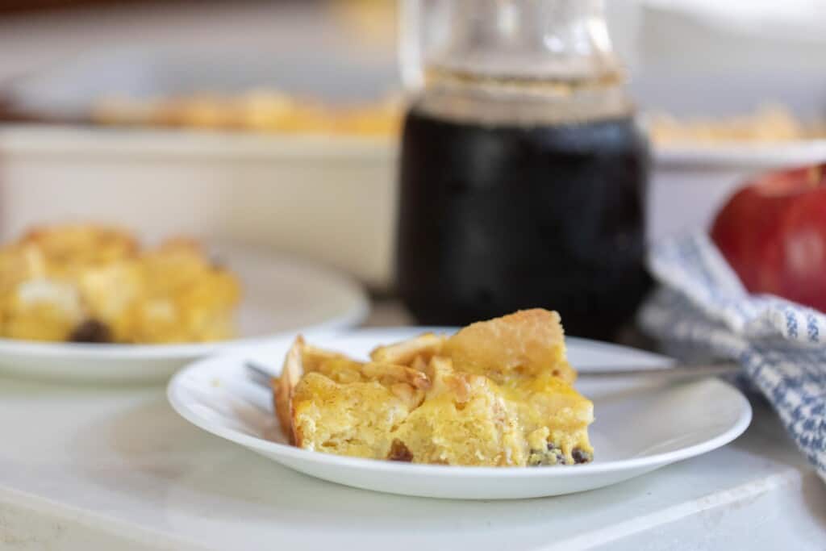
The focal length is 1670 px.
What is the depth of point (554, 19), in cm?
62.9
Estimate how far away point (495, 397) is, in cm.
48.2
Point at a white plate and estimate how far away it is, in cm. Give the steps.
Position in the image: (618, 423)
Edges: (172, 402), (742, 432)
Size in the image = √((742 - 172)² + (432 - 402)²) = 571 px
Physical size ≈ 17.6 cm
Depth = focal length × physical size / size in the image = 1670 × 17.6 / 571 = 51.5 cm
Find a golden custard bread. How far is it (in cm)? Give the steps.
Position in the image: (442, 398)
Edges: (276, 401), (588, 401)
Size in the image = 588 - 276 = 312 px
Physical size ≈ 9.0 cm
Depth = focal length × physical size / size in the image = 1670 × 9.0 / 312 = 48.2 cm
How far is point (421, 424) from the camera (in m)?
0.480
